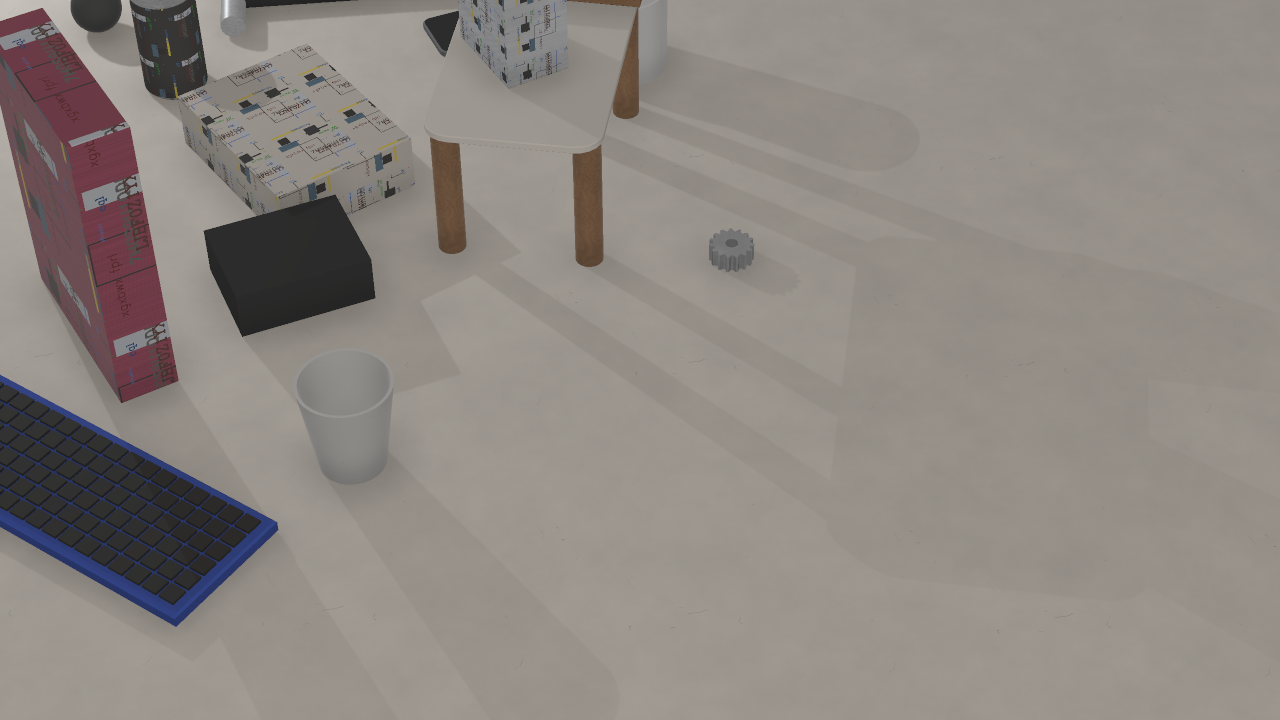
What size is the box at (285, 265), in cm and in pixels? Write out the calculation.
Real span ≈ 14.0 cm
Edges: (218, 285), (362, 243)
Span in pixels = sqrt((362 - 218)^2 + (285 - 243)^2) = 150 px
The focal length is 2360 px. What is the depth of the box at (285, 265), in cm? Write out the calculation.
Depth = focal length * real span / span in pixels = 2360 * 14.0 / 150 = 220.3 cm
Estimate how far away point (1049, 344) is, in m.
2.190
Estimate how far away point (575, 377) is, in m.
2.161
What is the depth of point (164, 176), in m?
2.375
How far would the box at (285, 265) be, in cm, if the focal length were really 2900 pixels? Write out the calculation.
Depth = focal length * real span / span in pixels = 2900 * 14.0 / 150 = 270.7 cm
